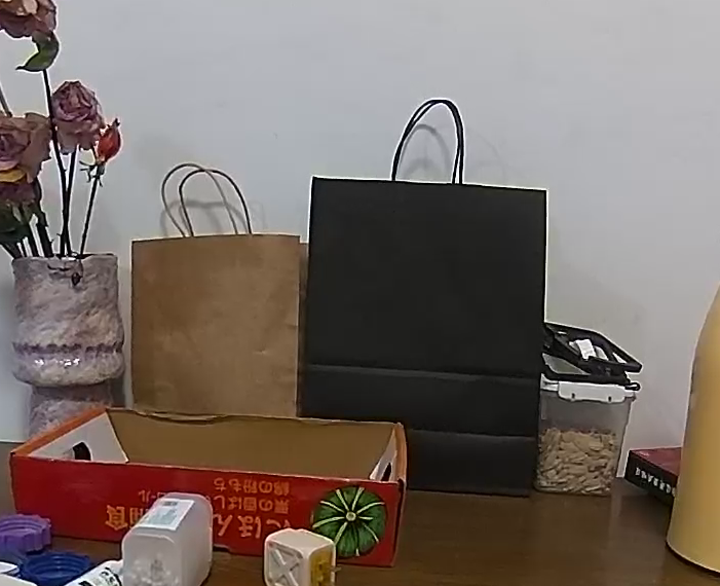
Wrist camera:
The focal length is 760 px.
Q: Do you think the spot at pixel (365,96) or the spot at pixel (85,527) is closer to the camera?
A: the spot at pixel (85,527)
Q: Do you think the spot at pixel (607,417) or the spot at pixel (385,492) is closer to the camera?
A: the spot at pixel (385,492)
Q: Do you think the spot at pixel (106,138) or the spot at pixel (506,229) is closer to the camera?
A: the spot at pixel (106,138)
Q: How far into the scene is the spot at pixel (364,278), counting from the camera?
A: approximately 806 mm
